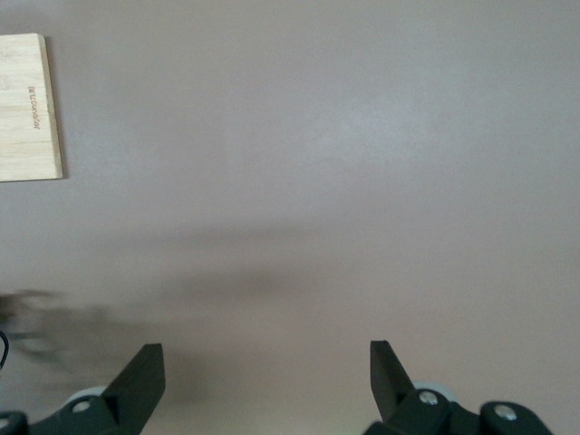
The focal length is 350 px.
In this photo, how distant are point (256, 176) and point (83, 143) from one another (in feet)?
1.024

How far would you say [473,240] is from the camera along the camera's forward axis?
1.940 feet

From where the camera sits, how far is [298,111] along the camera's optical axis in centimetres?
58.2

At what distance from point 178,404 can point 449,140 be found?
68.3 centimetres

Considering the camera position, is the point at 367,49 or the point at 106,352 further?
the point at 106,352

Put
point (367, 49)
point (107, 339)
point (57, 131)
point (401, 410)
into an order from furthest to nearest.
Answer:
point (107, 339) > point (57, 131) > point (367, 49) > point (401, 410)

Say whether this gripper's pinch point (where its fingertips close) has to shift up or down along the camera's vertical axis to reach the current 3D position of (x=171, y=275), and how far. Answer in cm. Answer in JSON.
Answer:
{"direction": "down", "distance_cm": 4.2}

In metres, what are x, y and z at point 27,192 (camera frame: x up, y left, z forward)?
(0.048, 0.479, 0.628)

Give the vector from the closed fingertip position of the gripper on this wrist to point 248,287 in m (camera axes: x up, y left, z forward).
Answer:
(-0.063, 0.067, 0.463)

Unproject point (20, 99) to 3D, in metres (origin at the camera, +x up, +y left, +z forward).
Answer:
(0.203, 0.461, 0.589)

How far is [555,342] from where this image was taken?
23.79 inches

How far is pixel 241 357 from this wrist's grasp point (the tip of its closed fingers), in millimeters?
526

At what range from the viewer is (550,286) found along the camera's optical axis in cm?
59.3

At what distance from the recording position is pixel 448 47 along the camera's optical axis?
555 mm

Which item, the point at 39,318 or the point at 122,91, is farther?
the point at 39,318

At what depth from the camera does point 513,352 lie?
24.08 inches

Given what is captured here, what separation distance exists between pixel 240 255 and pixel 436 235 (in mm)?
339

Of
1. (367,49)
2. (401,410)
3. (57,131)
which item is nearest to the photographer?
(401,410)

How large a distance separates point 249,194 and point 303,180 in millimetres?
95

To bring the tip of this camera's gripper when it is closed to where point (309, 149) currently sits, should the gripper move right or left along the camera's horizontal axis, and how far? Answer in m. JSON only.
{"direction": "right", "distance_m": 0.040}

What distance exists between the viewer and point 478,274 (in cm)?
59.8

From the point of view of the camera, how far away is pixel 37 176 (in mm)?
607

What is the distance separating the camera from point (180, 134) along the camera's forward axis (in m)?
0.599

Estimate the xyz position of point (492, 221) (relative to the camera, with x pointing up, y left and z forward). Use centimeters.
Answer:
(-0.4, -33.6, 58.5)

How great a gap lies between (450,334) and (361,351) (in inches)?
6.30

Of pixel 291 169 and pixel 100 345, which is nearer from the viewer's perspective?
pixel 291 169

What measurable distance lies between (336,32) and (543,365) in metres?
0.673
